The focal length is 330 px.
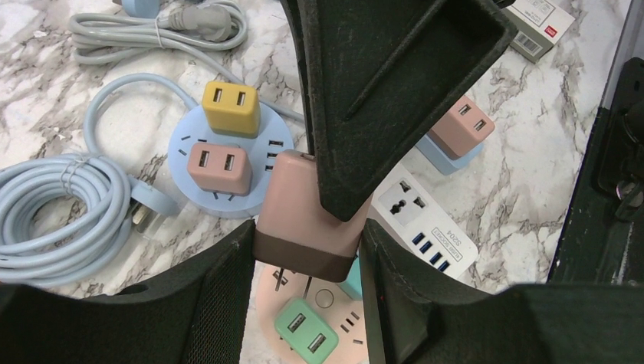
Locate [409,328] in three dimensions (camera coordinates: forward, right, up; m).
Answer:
(0.063, 0.017, -0.028)

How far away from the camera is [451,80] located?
0.341 ft

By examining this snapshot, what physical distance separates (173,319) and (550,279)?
36.5 centimetres

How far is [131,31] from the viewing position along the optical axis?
311 mm

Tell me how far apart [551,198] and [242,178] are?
1.039 ft

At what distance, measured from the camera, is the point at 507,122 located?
0.37 m

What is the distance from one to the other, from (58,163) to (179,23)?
0.16 meters

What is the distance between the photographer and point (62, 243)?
0.777ft

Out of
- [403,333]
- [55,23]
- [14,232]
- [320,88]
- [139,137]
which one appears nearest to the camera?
[403,333]

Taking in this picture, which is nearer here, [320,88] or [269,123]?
[320,88]

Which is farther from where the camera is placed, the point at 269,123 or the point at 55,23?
the point at 55,23

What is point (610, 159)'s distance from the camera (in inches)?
14.12

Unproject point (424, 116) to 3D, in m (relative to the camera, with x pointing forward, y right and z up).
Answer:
(0.107, 0.033, 0.021)

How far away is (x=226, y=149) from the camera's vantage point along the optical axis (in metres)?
0.24

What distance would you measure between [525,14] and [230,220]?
1.282 feet

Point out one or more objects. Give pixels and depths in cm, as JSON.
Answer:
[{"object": "pink hub", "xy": [333, 300], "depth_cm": 26.2}, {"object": "blue hub", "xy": [261, 151], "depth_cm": 29.2}, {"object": "white strip", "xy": [425, 220], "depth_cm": 28.9}, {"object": "pink adapter", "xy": [219, 168], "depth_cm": 23.6}, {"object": "yellow adapter", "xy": [231, 107], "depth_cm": 25.3}, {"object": "plug", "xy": [307, 216], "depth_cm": 12.5}]

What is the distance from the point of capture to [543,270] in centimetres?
32.0

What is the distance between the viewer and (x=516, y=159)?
1.162 feet
